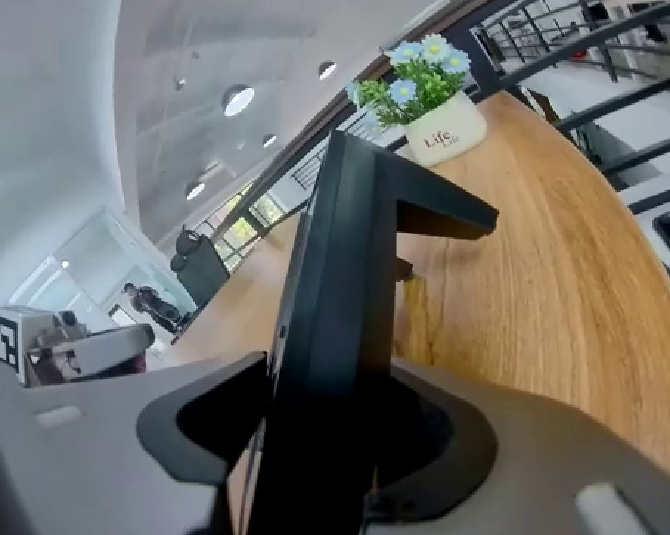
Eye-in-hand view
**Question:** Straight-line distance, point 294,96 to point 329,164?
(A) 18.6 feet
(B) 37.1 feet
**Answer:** (A) 18.6 feet

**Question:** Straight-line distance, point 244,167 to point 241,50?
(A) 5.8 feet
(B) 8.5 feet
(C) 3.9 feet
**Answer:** (B) 8.5 feet

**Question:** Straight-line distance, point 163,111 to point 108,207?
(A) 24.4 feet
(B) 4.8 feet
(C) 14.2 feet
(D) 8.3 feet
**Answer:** (B) 4.8 feet

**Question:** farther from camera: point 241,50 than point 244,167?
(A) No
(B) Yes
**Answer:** (A) No

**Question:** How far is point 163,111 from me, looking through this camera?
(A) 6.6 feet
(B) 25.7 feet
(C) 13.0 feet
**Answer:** (A) 6.6 feet

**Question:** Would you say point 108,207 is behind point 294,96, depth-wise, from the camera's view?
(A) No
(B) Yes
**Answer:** (A) No

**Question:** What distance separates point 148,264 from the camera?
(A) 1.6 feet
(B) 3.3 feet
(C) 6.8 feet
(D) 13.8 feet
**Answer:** (C) 6.8 feet

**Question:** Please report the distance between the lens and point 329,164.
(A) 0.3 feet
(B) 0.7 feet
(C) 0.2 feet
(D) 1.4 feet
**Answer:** (A) 0.3 feet

